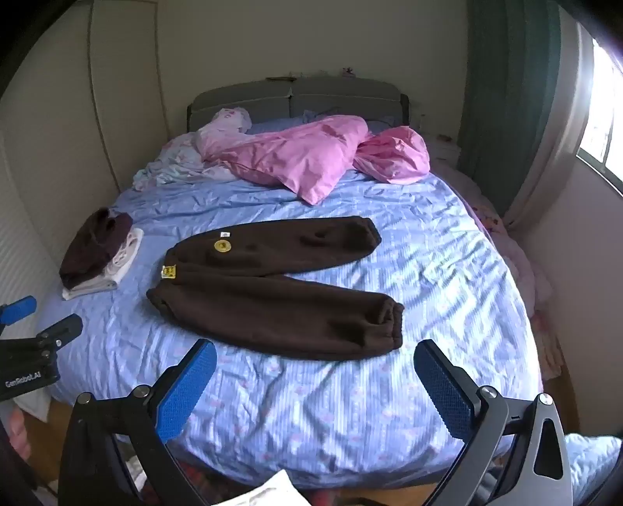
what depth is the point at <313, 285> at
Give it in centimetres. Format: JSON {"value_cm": 50}
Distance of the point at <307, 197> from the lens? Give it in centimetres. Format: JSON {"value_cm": 73}
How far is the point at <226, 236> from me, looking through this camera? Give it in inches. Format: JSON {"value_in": 23}
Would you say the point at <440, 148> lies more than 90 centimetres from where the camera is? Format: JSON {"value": true}
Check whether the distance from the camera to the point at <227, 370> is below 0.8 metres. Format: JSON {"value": true}
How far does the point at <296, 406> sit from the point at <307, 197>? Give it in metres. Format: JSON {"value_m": 0.58}
